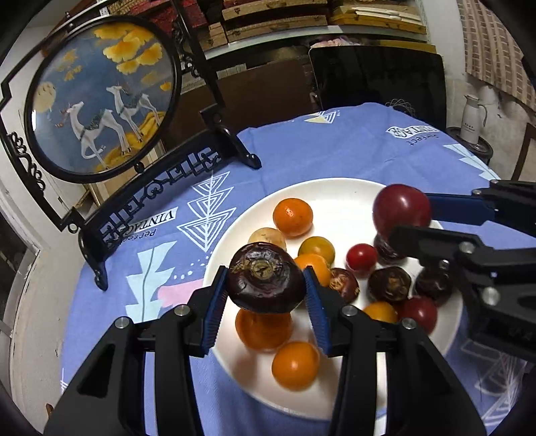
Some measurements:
Query: the dark brown-purple fruit seen at <266, 278>, width
Measure in millimeters. Return JSON.
Result: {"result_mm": 43}
Query: checking depth order, the dark red round fruit seen at <402, 207> or the white plate nearer the camera? Return JSON.
Result: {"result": "dark red round fruit"}
Query: How far off is the orange fruit seen at <292, 217> from whoever took this picture, in millimeters? Return JSON.
Result: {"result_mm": 216}
